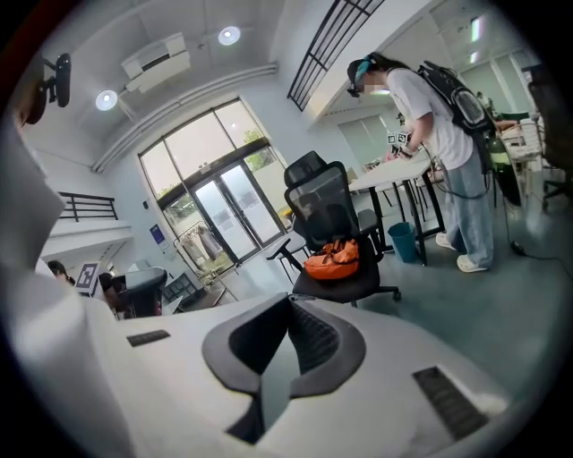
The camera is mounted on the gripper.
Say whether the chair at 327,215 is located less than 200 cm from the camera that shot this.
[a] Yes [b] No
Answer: a
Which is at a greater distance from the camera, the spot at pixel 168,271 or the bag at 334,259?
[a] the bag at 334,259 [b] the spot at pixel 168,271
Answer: b
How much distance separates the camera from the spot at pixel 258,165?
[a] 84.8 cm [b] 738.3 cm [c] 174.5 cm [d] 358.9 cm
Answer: d
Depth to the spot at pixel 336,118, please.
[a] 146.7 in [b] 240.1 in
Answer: a
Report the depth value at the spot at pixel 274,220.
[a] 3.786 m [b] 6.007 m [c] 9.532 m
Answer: a
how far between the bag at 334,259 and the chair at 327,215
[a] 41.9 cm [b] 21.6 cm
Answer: a
